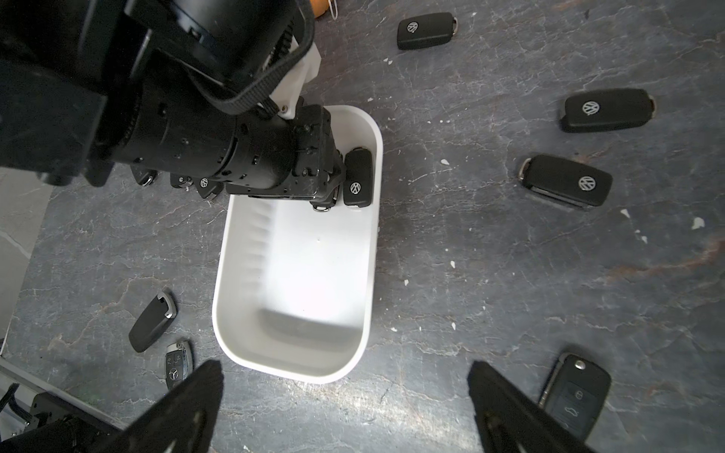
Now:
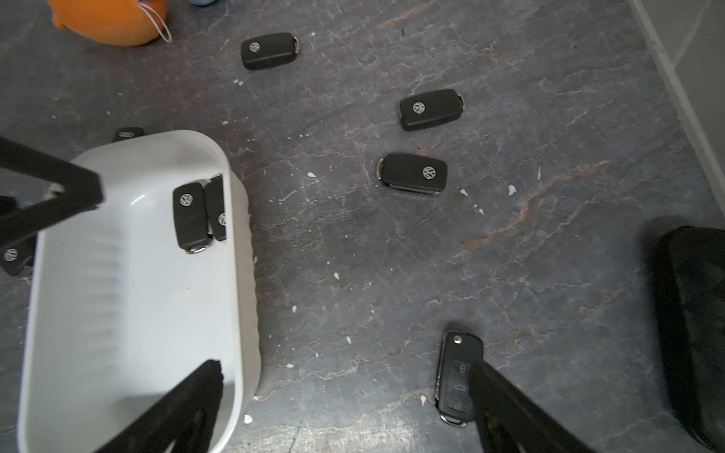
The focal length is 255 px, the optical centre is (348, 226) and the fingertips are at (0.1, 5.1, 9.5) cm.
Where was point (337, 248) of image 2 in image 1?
[458, 238]
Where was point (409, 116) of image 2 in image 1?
[575, 116]
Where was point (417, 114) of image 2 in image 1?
[586, 115]
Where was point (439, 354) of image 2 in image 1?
[550, 371]
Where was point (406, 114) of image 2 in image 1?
[571, 113]
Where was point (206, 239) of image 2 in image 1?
[332, 201]
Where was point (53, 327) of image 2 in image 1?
[234, 243]
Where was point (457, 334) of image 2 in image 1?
[580, 359]
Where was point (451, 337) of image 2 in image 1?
[572, 360]
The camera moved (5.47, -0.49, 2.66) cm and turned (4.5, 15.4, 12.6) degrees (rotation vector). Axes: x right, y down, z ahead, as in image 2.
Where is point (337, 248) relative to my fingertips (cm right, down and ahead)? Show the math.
Match in image 1: (458, 238)
Lens distortion: small
Corrected for the turn = (458, 238) rotated by (-4.5, -15.4, -12.6) degrees = (386, 241)
Shift in x = 386 - 337 = 49 px
Pixels from centre = 386 - 348 = 38 px
Depth = (focal length · move right - pixels from centre · move ahead) / shift = (255 · 5.47 - 38 · 2.66) / 49 = (1394.85 - 101.08) / 49 = 1293.77 / 49 = 26.4 cm
Right of the camera ≈ -1.2 cm
Down from the camera ≈ 2.1 cm
From the fingertips = (right, down, depth) - fingertips = (-1.2, 2.1, 26.4) - (0.1, 5.1, 9.5) = (-1.3, -3.0, 16.9) cm
If I closed now, would that point be between the fingertips? no
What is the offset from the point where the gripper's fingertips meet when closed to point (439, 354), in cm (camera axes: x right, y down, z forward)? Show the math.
Match in image 1: (550, 371)
Lens distortion: small
Corrected for the turn = (550, 371) rotated by (-4.5, -15.4, -12.6) degrees = (485, 336)
Shift in x = 485 - 439 = 46 px
Pixels from centre = 485 - 348 = 137 px
Depth = (focal length · move right - pixels from centre · move ahead) / shift = (255 · 5.47 - 137 · 2.66) / 46 = (1394.85 - 364.42) / 46 = 1030.43 / 46 = 22.4 cm
Right of the camera ≈ 8.0 cm
Down from the camera ≈ 10.5 cm
From the fingertips = (right, down, depth) - fingertips = (8.0, 10.5, 22.4) - (0.1, 5.1, 9.5) = (7.9, 5.4, 12.9) cm
If I closed now, would that point be between the fingertips? no
